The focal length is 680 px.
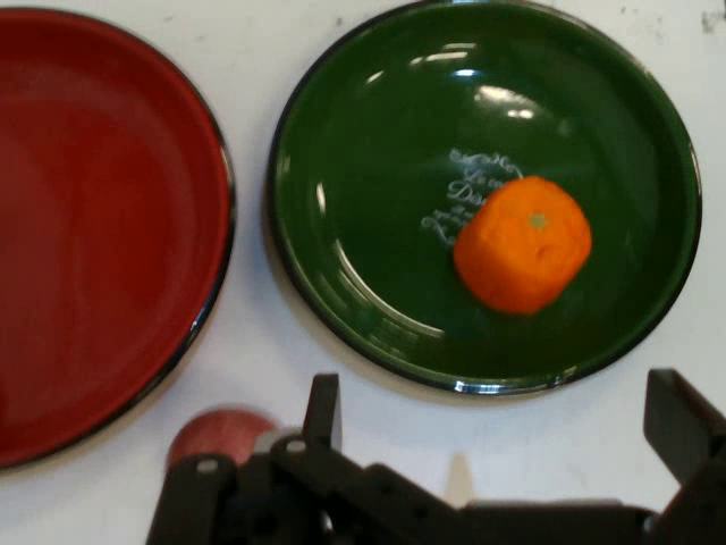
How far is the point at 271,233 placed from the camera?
0.352m

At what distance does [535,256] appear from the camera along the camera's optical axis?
0.327 meters

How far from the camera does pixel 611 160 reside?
0.390 metres

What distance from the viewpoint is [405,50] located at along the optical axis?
403mm

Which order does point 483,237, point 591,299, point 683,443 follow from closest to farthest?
point 683,443 < point 483,237 < point 591,299

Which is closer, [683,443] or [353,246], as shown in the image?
[683,443]

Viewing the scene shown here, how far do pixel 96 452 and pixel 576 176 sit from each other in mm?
294

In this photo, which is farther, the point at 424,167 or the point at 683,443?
the point at 424,167

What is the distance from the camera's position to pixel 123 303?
1.178 feet

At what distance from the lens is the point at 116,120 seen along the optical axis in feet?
1.275

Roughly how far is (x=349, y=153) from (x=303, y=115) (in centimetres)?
3.4

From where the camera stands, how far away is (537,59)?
0.403m

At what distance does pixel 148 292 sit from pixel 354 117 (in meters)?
0.151

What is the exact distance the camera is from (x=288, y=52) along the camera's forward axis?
1.369ft

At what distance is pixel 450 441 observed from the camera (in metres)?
0.347

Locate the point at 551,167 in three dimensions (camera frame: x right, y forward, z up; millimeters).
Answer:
(107, 393, 59)

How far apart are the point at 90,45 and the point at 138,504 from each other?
24.6 cm

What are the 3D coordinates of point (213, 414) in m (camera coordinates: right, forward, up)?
(-0.066, 0.305, -0.063)

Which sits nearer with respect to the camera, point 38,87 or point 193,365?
point 193,365

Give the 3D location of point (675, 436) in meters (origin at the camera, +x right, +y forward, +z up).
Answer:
(0.068, 0.152, -0.036)

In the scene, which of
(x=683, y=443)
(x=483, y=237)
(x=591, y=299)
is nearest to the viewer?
(x=683, y=443)

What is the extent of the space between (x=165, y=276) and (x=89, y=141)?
0.306 ft

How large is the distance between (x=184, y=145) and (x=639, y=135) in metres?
0.251
